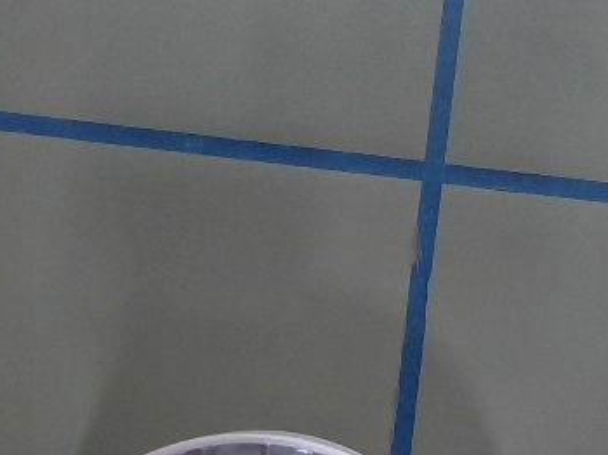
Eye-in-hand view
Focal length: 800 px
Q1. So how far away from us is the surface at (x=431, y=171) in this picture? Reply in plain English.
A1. The depth of the surface at (x=431, y=171) is 39.5 centimeters.

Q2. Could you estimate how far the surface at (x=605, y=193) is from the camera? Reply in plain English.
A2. Seen from the camera, the surface at (x=605, y=193) lies at a depth of 38.8 centimeters.

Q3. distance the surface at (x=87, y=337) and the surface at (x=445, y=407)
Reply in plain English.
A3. Between the surface at (x=87, y=337) and the surface at (x=445, y=407), the distance is 17.9 centimeters.

